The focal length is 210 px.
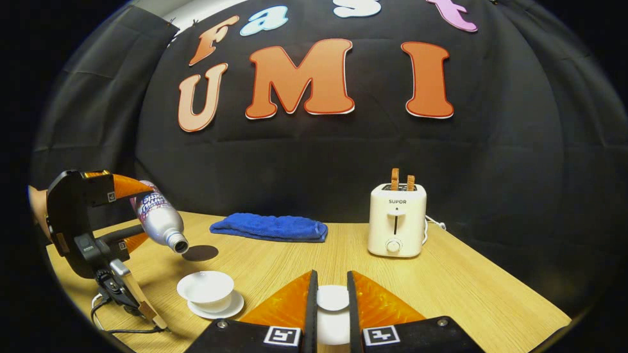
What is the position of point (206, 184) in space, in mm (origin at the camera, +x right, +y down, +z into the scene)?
(-438, 32, 758)

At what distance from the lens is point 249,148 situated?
699mm

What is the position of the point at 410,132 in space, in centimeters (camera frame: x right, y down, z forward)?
(27.6, -14.6, 53.6)

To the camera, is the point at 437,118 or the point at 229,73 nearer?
the point at 437,118

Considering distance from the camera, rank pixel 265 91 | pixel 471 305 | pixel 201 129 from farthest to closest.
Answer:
pixel 201 129 → pixel 265 91 → pixel 471 305

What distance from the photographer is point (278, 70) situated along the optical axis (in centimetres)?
63.3

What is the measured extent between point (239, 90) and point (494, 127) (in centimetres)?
87.7

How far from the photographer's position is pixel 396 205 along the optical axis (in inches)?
14.83

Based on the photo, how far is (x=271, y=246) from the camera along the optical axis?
51.6 cm

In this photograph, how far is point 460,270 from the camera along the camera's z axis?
0.918 ft

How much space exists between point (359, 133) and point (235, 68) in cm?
58.1

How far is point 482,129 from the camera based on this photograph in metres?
0.440

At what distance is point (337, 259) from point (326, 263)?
3.1 cm

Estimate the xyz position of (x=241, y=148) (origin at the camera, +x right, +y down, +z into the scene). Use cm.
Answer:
(-26.3, -11.6, 70.5)

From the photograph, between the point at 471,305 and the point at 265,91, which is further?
the point at 265,91

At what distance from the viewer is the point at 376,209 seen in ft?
1.352

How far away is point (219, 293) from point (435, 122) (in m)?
0.663

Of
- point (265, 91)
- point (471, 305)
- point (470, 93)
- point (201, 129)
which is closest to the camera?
point (471, 305)

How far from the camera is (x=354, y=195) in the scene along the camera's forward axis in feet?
2.087

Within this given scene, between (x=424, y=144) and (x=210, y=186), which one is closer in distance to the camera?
(x=424, y=144)

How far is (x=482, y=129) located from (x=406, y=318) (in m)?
0.628

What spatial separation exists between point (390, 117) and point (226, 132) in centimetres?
57.4

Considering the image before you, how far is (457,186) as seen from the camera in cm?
51.0
